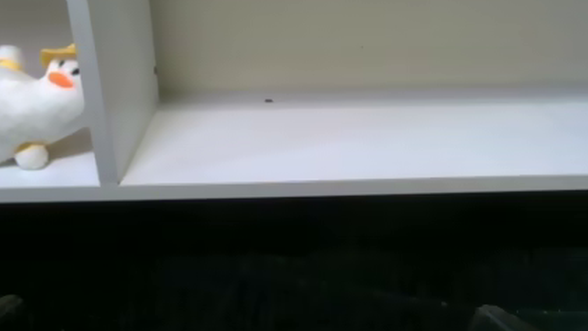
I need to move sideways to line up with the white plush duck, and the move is 18 cm to the left.
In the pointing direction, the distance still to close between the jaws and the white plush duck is 22 cm.
